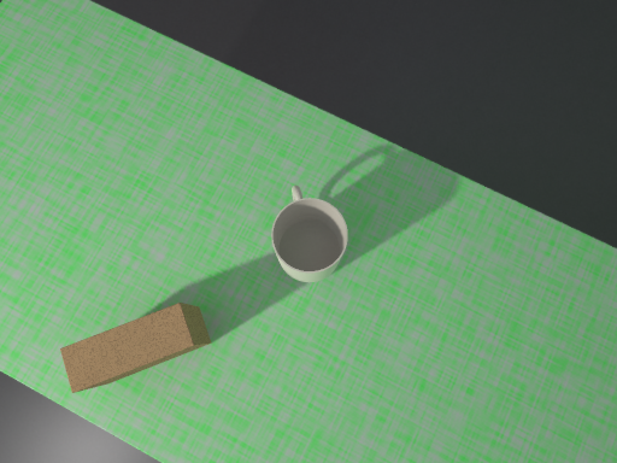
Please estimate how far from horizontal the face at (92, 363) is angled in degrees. 0
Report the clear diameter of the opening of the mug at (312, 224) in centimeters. 8
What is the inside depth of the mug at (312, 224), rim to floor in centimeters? 10
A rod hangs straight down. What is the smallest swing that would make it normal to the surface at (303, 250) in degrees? 0
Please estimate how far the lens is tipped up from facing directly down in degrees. 12
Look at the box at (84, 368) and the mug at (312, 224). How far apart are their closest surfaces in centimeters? 12
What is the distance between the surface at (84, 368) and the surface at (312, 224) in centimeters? 33
